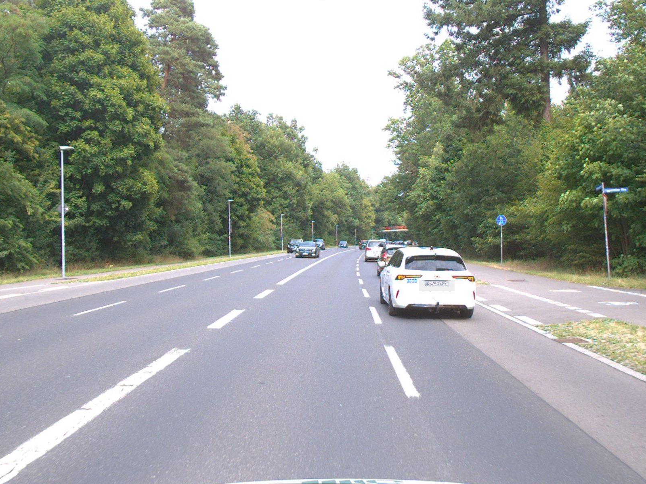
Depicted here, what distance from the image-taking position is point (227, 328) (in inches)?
452

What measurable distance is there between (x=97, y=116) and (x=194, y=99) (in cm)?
1690

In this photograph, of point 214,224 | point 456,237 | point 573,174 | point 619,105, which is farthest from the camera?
point 214,224

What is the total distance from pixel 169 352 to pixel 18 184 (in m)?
21.3

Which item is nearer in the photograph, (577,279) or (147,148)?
(577,279)

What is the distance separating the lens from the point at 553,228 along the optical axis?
3016cm

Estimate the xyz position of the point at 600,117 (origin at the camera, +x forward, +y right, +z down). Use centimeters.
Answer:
(2668, 1134, -483)

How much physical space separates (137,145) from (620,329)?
29.5 metres

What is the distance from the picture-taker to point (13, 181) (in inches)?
1062

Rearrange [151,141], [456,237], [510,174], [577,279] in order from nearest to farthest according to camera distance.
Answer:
[577,279] → [151,141] → [510,174] → [456,237]

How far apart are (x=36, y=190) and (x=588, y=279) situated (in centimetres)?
2488

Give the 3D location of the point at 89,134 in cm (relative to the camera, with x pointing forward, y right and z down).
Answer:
(3863, -1388, -610)

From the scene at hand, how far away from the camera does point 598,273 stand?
92.3 ft

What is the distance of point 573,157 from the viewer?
29844 mm

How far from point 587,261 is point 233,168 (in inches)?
1769

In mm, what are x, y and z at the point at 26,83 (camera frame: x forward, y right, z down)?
(31669, -14443, -7372)

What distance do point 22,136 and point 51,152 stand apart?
5.97 ft

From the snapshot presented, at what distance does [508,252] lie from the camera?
46.8 meters

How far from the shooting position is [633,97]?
93.0ft

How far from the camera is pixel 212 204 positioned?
7060 cm

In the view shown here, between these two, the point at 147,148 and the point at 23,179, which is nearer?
the point at 23,179

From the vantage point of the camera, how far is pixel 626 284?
2244 centimetres
